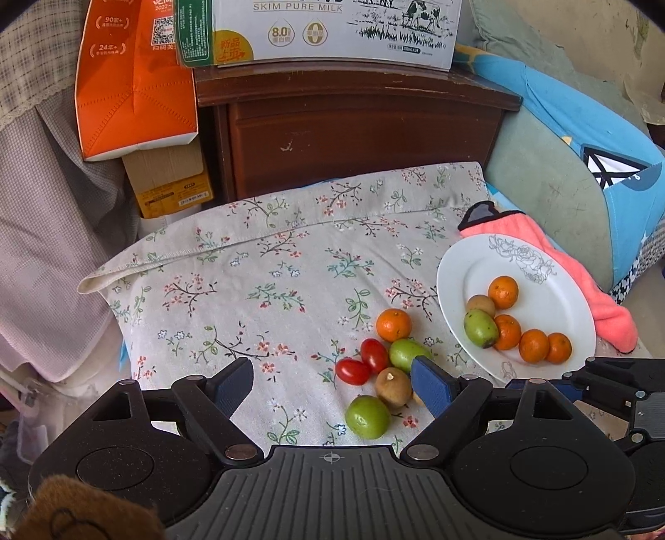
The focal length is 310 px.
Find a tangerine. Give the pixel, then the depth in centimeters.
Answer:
(394,325), 24.9 centimeters

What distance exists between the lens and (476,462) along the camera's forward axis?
0.052 meters

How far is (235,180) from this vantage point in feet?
1.160

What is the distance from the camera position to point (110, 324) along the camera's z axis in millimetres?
441

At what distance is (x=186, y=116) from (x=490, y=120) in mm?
465

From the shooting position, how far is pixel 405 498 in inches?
1.74

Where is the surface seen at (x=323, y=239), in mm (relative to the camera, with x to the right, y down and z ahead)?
(-12, -53, 348)

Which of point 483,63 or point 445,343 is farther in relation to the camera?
point 483,63

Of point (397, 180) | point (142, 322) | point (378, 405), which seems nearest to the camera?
point (378, 405)

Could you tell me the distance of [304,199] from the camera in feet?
1.154

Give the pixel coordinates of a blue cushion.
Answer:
[582,137]

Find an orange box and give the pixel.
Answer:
(133, 79)

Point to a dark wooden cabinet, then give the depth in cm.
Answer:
[358,125], 34.7 cm

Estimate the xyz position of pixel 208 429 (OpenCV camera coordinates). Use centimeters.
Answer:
(-3.2, 3.6, 6.8)

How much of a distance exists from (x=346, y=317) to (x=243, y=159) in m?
0.216

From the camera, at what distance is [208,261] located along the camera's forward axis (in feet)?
1.024

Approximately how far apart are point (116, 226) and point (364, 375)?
45.8 cm

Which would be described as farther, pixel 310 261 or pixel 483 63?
pixel 483 63

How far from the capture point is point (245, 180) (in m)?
0.350

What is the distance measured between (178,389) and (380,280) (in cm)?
24.5

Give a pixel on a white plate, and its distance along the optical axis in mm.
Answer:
(553, 299), 297 mm

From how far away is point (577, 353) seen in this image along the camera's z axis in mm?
244
